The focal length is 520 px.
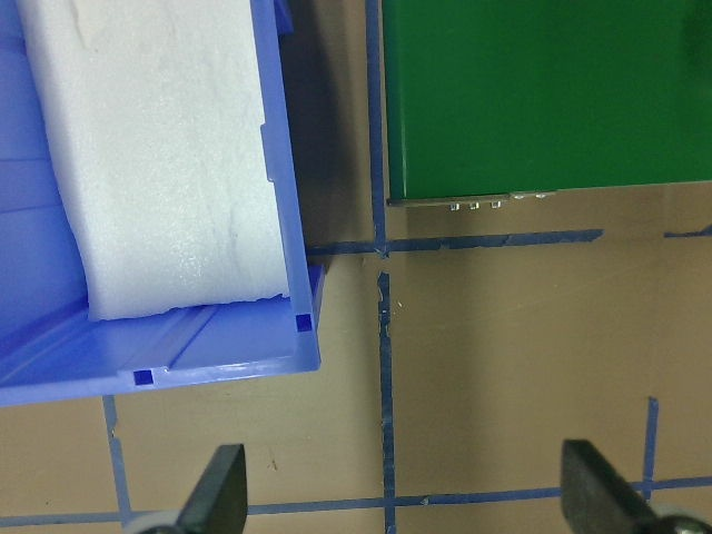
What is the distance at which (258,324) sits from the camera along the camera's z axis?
34.9cm

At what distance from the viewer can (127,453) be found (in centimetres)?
45.4

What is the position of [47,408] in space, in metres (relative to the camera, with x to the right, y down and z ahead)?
(-0.268, 0.120, 0.443)

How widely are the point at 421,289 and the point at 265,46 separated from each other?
0.236 m

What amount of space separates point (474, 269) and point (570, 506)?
11.76 inches

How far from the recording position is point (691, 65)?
0.332 meters

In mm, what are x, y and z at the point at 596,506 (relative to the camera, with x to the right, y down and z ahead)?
(57, 57, 122)

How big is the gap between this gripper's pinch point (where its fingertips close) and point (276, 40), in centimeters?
20.5

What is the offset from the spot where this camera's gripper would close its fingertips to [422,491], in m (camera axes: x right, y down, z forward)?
(0.045, 0.145, 0.310)

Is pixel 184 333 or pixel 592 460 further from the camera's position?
pixel 184 333

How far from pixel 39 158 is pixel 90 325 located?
4.89 inches

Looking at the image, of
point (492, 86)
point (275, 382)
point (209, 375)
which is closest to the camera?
point (209, 375)

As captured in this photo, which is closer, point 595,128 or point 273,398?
point 595,128

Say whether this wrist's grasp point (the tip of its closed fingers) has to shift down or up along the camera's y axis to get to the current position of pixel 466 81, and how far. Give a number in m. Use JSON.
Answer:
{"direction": "up", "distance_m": 0.177}

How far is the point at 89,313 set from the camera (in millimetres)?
389

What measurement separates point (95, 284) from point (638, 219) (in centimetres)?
43.2

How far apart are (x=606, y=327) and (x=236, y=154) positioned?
1.106 feet

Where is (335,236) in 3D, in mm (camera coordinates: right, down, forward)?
(-19, -26, 419)

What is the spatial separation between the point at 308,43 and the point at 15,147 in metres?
0.215

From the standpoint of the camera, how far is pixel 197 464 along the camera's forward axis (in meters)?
0.458

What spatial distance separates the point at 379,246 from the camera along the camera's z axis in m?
0.422

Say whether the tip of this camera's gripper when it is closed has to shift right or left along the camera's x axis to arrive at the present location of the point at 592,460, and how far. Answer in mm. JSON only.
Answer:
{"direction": "right", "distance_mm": 46}

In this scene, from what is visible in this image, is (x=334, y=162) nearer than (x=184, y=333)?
No

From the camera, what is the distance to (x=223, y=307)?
0.390 metres

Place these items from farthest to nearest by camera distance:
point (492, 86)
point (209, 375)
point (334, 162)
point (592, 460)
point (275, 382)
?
1. point (275, 382)
2. point (334, 162)
3. point (492, 86)
4. point (209, 375)
5. point (592, 460)

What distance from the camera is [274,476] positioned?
463 millimetres

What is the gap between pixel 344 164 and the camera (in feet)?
1.336
